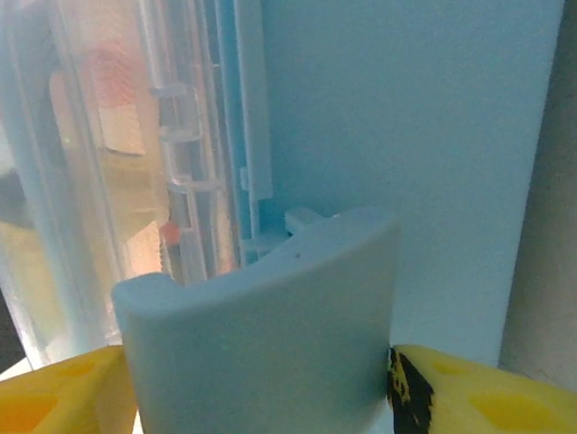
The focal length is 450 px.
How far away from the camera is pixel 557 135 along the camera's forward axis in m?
0.12

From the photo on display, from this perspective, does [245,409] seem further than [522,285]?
No

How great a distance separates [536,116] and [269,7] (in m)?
0.07

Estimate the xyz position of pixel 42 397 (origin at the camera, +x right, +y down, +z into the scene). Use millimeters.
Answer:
(-39, 29, 68)

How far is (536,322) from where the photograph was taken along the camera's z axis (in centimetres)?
13.8

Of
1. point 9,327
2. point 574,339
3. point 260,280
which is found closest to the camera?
point 260,280

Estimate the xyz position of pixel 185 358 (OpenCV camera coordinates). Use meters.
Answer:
(-0.016, 0.022, 0.069)

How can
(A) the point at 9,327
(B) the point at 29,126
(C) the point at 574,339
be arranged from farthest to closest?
(A) the point at 9,327 > (C) the point at 574,339 > (B) the point at 29,126

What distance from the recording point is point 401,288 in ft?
0.36

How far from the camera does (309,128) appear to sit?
3.46 inches

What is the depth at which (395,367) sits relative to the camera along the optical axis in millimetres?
91

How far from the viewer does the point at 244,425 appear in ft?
0.25

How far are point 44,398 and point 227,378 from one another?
0.03 meters

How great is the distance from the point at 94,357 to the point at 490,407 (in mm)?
68

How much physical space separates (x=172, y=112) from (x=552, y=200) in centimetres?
10.3

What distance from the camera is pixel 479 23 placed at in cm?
9.0

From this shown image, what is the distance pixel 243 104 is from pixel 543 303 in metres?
0.11

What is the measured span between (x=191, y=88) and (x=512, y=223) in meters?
0.09

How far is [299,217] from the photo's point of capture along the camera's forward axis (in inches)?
3.52

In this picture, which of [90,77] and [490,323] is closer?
[90,77]

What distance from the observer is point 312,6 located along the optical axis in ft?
0.26

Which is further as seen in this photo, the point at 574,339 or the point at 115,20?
the point at 574,339

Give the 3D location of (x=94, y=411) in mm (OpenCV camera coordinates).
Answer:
(-31, 31, 70)
